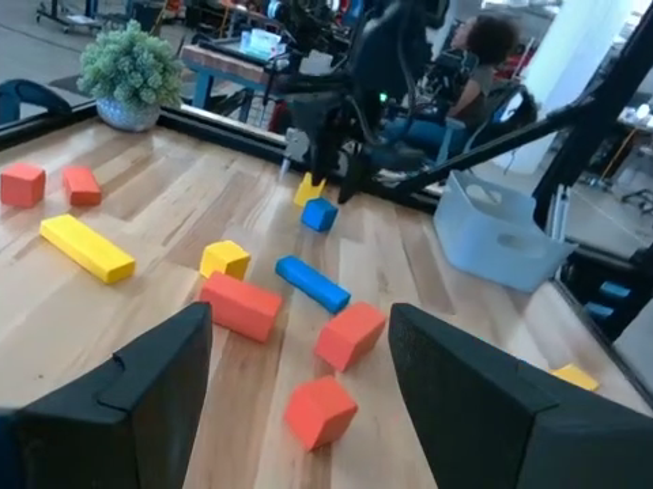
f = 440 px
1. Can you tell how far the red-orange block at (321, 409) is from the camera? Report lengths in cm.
26.9 cm
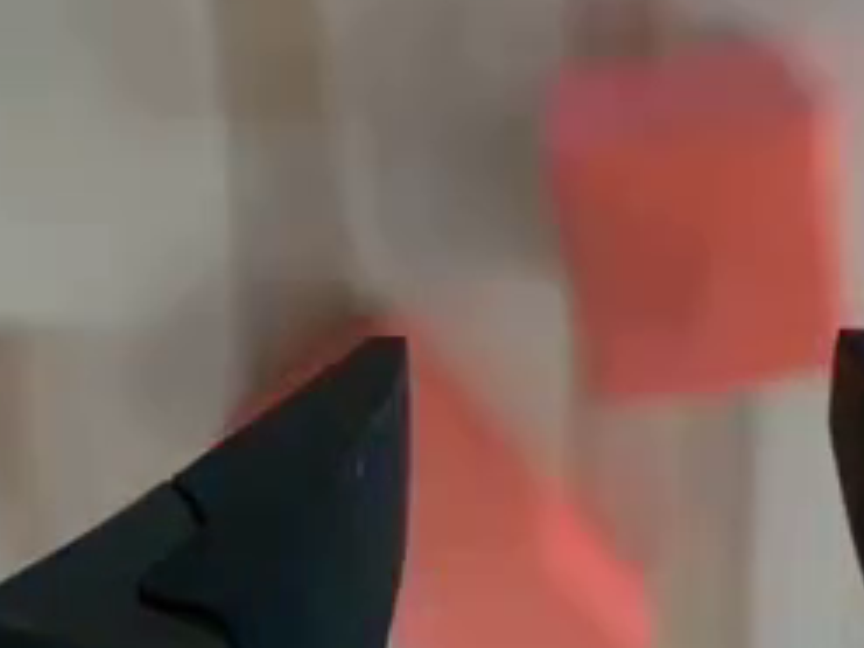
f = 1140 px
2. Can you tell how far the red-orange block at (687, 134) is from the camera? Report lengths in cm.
12.0 cm
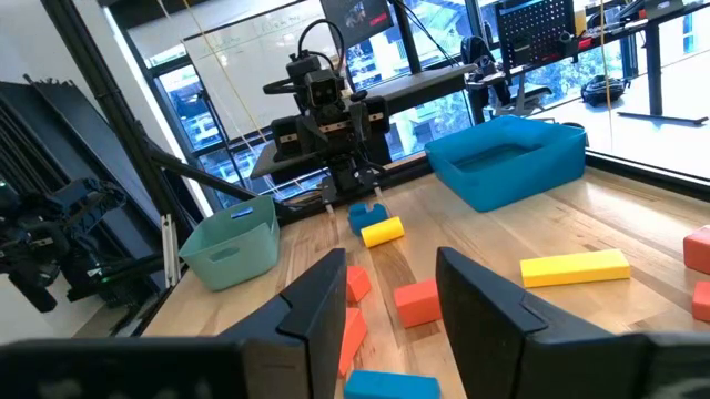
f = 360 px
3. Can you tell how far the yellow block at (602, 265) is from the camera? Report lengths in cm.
33.1 cm
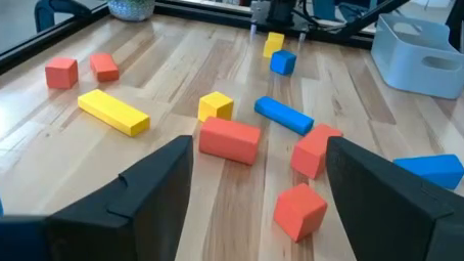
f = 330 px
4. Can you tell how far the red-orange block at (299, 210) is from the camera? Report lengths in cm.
26.7 cm
